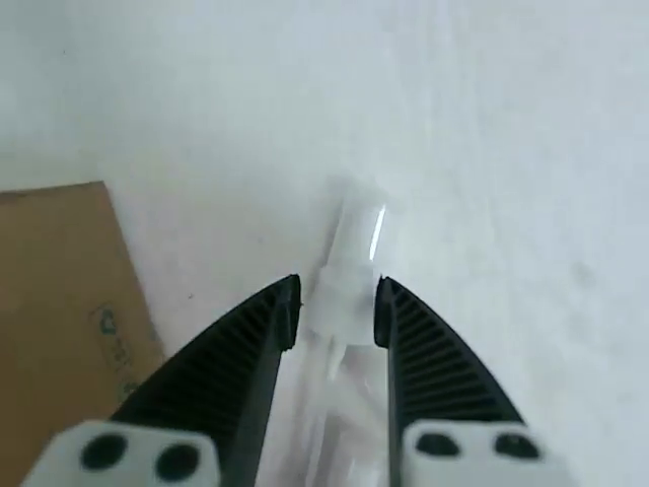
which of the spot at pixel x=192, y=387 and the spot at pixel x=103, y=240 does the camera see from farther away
spot at pixel x=103, y=240
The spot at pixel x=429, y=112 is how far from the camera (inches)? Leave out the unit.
5
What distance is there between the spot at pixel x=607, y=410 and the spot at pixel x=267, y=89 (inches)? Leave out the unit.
6
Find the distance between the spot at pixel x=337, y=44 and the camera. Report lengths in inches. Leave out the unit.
5
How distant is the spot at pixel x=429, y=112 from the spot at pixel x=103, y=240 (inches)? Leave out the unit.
4
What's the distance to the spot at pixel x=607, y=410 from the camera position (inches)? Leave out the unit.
6
